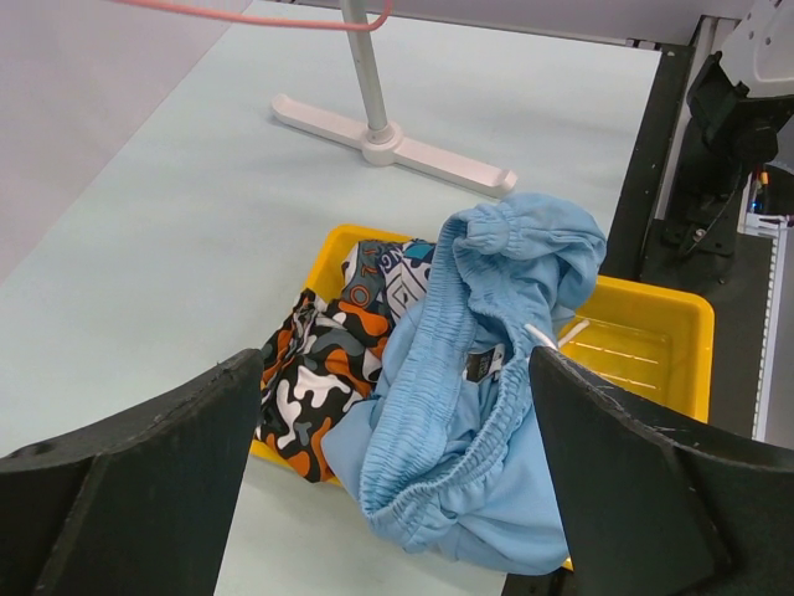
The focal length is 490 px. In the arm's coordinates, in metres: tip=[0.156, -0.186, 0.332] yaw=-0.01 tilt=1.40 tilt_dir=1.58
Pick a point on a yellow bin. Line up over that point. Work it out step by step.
Yellow bin: pixel (646, 340)
Going straight down, the gripper lands at: (440, 475)
Offset right in the picture ≈ 0.200 m
Offset up in the picture ≈ 0.139 m
Picture right, in the arm's axes = (cos(yaw), sin(yaw)) = (cos(-0.01), sin(-0.01)) = (1.000, -0.010)
Picture up, in the arm's axes = (-sin(yaw), cos(yaw)) = (0.010, 1.000)
Move = offset right × picture right + offset up × picture up = 0.200 × (1.000, -0.010) + 0.139 × (0.010, 1.000) = (0.201, 0.137) m
Target = tip + move = (0.156, -0.186) + (0.201, 0.137) = (0.357, -0.049) m
Length of the move = √(0.201² + 0.137²) = 0.243 m
Lined up before moving (within 0.02 m)? 0.243 ≥ 0.02, so no
